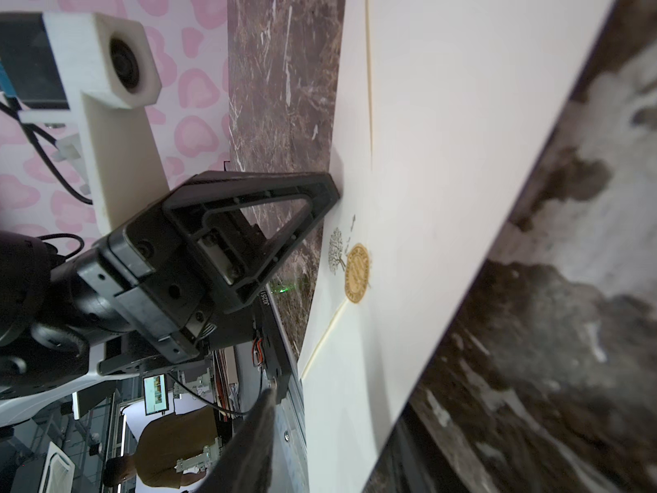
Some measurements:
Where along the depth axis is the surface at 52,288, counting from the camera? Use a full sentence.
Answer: By my estimate, the surface at 52,288 is 0.156 metres from the camera.
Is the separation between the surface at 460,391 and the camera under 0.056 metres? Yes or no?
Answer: No.
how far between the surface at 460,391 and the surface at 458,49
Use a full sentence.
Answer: The segment joining the surface at 460,391 and the surface at 458,49 has a length of 0.093 metres.
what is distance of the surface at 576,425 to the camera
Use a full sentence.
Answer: The range from the camera to the surface at 576,425 is 0.062 metres.
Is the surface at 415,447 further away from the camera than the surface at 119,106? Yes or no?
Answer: No.
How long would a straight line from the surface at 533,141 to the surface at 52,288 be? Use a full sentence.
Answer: The segment joining the surface at 533,141 and the surface at 52,288 has a length of 0.228 metres.
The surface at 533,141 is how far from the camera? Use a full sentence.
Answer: Seen from the camera, the surface at 533,141 lies at a depth of 0.063 metres.
